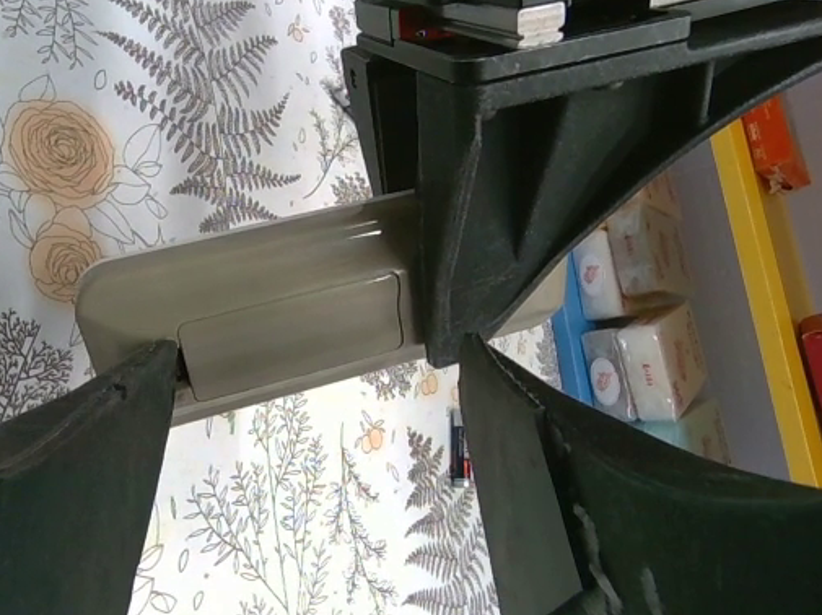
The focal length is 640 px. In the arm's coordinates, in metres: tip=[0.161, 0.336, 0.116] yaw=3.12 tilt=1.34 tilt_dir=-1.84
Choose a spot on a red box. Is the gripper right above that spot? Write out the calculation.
Red box: pixel (814, 345)
Where the gripper would land: (283, 361)
Offset right in the image ≈ 0.425 m
Offset up in the image ≈ 0.068 m
Image right, in the arm's axes = (cos(yaw), sin(yaw)) = (cos(3.12), sin(3.12)) = (-1.000, 0.022)
Image up, in the arm's axes = (-sin(yaw), cos(yaw)) = (-0.022, -1.000)
Move = offset right × image right + offset up × image up = 0.425 × (-1.000, 0.022) + 0.068 × (-0.022, -1.000) = (-0.426, -0.059) m
New position = tip + move = (0.161, 0.336) + (-0.426, -0.059) = (-0.265, 0.277) m
Distance to move = √((-0.426)² + (-0.059)²) = 0.430 m
Lined up (within 0.02 m)? 0.430 ≥ 0.02, so no
